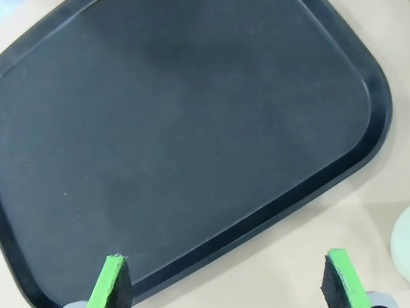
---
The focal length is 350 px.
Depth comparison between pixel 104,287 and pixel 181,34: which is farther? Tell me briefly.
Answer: Pixel 181,34, I'd say.
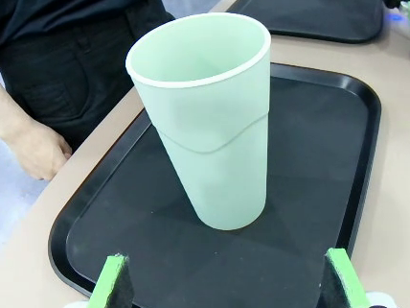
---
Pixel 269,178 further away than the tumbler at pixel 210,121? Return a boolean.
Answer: true
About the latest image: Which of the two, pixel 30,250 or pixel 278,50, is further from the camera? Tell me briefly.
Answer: It would be pixel 278,50.
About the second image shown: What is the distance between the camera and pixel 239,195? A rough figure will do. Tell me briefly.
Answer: I'd say 26 cm.
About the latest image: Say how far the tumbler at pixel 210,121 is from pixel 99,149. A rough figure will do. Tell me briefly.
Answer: roughly 25 cm
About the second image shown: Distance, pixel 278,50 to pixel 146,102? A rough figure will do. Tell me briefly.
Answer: 34 cm
